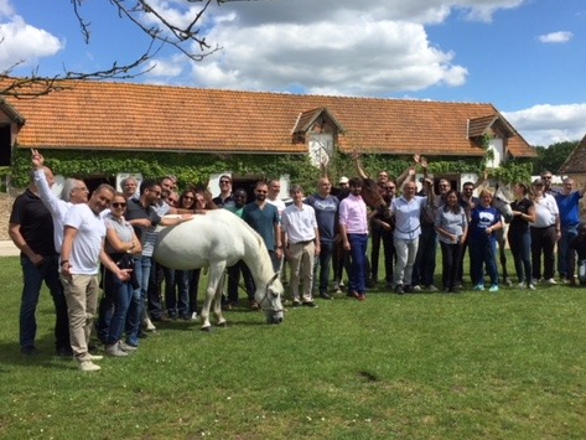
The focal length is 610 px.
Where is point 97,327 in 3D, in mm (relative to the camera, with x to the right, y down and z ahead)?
(-2112, 1163, 6670)

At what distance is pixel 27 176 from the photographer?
20.9 metres

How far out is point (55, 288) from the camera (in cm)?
634

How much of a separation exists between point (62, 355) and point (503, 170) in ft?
79.3

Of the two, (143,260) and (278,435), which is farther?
(143,260)

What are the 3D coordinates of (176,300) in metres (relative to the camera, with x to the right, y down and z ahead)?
(-1.60, 1.11, 8.45)

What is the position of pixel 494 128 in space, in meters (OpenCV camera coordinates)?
(9.12, -4.14, 27.23)

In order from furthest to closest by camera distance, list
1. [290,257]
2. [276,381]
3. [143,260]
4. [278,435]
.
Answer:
1. [290,257]
2. [143,260]
3. [276,381]
4. [278,435]

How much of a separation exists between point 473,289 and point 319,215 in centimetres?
292

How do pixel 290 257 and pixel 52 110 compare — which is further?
pixel 52 110

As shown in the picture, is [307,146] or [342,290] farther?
[307,146]

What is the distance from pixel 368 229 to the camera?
10020mm

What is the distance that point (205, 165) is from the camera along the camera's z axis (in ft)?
74.9

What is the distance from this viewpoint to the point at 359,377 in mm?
5516

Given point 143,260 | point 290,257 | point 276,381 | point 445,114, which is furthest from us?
point 445,114

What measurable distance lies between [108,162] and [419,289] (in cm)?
1476

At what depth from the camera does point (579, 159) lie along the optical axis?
30.7 m

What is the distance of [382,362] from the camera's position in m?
5.89

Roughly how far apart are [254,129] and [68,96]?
701 centimetres

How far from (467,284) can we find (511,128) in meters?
18.9

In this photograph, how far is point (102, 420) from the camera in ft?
14.9

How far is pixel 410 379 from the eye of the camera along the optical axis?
539cm

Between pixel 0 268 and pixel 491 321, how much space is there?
1069cm
